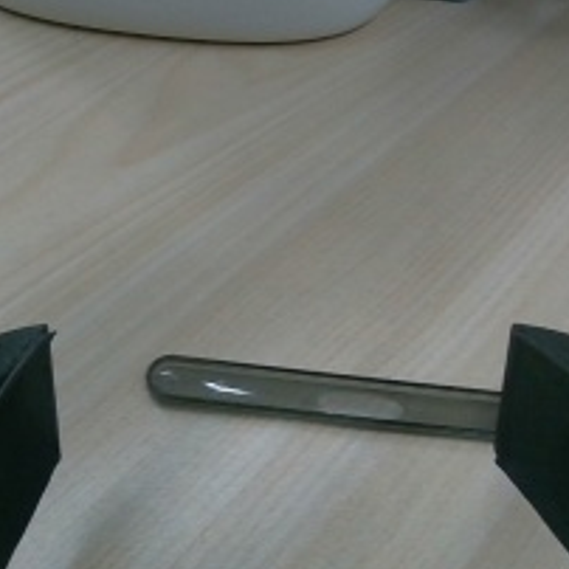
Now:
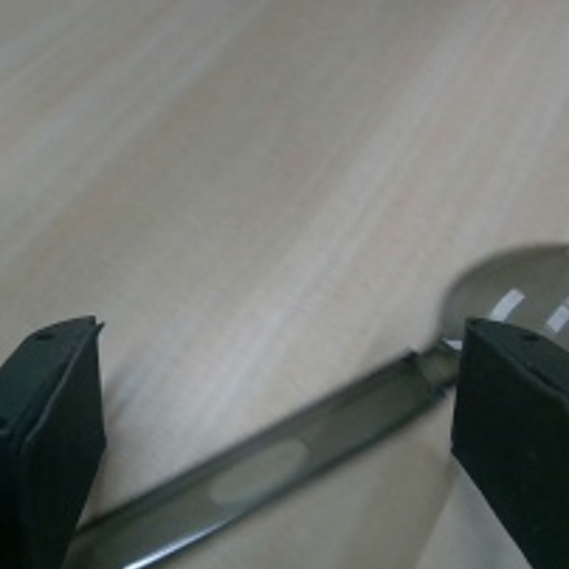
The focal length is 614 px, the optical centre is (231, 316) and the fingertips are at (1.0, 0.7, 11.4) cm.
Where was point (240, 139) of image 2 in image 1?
[390, 232]
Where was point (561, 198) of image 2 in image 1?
out of view
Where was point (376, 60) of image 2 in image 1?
[516, 178]
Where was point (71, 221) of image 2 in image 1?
[245, 281]
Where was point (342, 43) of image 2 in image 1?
[487, 161]
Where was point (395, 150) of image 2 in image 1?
[527, 258]
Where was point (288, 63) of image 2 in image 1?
[438, 173]
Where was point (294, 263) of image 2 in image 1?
[427, 342]
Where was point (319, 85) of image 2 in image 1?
[463, 195]
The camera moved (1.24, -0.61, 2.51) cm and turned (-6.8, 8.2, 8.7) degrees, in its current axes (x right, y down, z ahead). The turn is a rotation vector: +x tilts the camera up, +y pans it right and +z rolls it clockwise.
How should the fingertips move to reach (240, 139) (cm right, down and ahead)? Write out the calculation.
Same point in image 1: (390, 232)
Lens distortion: small
Corrected for the turn = (390, 232) rotated by (6.8, -8.2, -8.7) degrees = (282, 143)
Parallax in x = 282 − 240 = 42 px
Pixels from centre = 282 − 231 = 51 px
Depth = (focal length × move right − pixels from centre × move ahead) / parallax = (614 × 1.24 − 51 × 2.51) / 42 = (761.36 − 128.01) / 42 = 633.35 / 42 = 15.1 cm
Right of the camera = (x − centre x) × depth / focal length = (240 − 231) × 15.1 / 614 = 0.2 cm
Down from the camera = (y − centre y) × depth / focal length = (139 − 316) × 15.1 / 614 = -4.4 cm
From the fingertips = (right, down, depth) − fingertips = (0.2, -4.4, 15.1) − (1.0, 0.7, 11.4) = (-0.8, -5.1, 3.7) cm
Would closing now pinch that exact spot? no
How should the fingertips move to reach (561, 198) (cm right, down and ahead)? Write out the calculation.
Same point in image 1: out of view, so can't triangulate
Depth by eye ≈ 14.5 cm
Right of the camera = (x − centre x) × depth / focal length = (561 − 231) × 14.5 / 614 = 7.8 cm
Down from the camera = (y − centre y) × depth / focal length = (198 − 316) × 14.5 / 614 = -2.8 cm
From the fingertips = (right, down, depth) − fingertips = (7.8, -2.8, 14.5) − (1.0, 0.7, 11.4) = (6.8, -3.5, 3.1) cm
Would closing now pinch that exact spot? no
